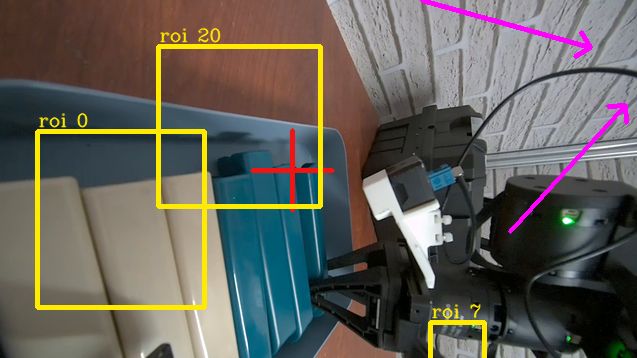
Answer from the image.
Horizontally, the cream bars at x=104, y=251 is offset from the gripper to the left.
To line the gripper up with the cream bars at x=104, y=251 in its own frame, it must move 0.034 meters up.
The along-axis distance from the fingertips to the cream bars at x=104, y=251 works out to 0.011 meters.
